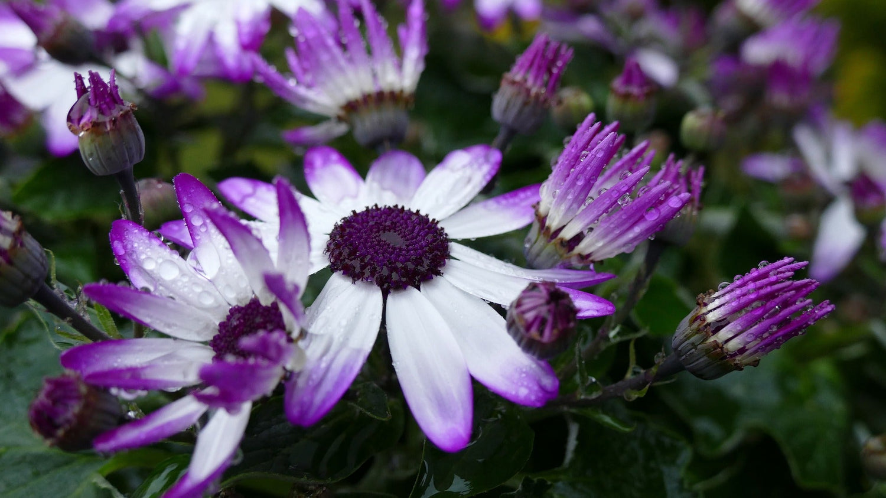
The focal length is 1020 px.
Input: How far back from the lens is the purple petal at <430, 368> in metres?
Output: 0.114 metres.
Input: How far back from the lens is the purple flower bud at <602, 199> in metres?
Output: 0.119 metres.
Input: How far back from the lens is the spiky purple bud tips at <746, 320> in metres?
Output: 0.115 metres.
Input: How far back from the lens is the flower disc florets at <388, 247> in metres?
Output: 0.125 metres.
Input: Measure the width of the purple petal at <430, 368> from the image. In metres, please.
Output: 0.008 metres.
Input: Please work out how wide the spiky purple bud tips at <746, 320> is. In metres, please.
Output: 0.009 metres.
